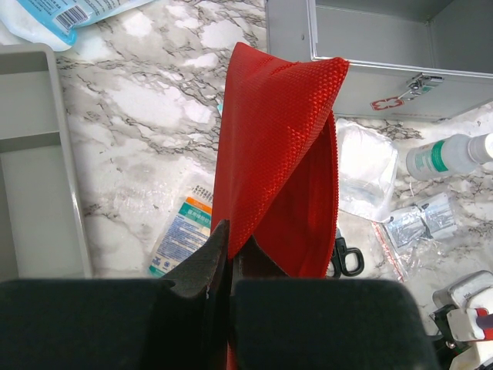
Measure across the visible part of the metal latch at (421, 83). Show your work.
True size ≈ 4.4 cm
Edges: (397, 97), (435, 76)
Size in pixels = √((435 − 397)² + (97 − 76)²) = 43 px
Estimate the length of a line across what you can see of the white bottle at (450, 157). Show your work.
True size ≈ 4.2 cm
Edges: (447, 138), (453, 174)
Size in pixels = √((453 − 447)² + (174 − 138)²) = 36 px
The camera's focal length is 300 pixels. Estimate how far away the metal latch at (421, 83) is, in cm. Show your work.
Distance from the camera = focal length × true size ÷ size in pixels = 300 × 4.4 ÷ 43 = 30.7 cm
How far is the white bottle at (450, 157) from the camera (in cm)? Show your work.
Distance from the camera = focal length × true size ÷ size in pixels = 300 × 4.2 ÷ 36 = 35.0 cm
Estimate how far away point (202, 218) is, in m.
0.323
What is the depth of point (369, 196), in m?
0.371
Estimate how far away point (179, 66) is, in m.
0.346
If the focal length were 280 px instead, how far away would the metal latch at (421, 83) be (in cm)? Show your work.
Distance from the camera = focal length × true size ÷ size in pixels = 280 × 4.4 ÷ 43 = 28.7 cm
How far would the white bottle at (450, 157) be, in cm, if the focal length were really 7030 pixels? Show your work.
Distance from the camera = focal length × true size ÷ size in pixels = 7030 × 4.2 ÷ 36 = 820.2 cm
